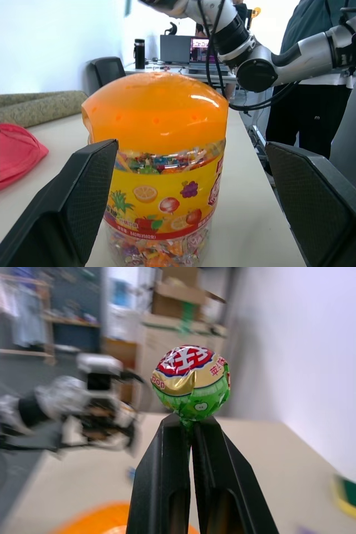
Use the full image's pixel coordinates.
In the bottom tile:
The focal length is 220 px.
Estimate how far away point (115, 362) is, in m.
0.298
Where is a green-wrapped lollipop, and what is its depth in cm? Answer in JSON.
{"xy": [191, 381], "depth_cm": 7.2}
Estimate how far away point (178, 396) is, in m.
0.073
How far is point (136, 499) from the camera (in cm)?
6.1
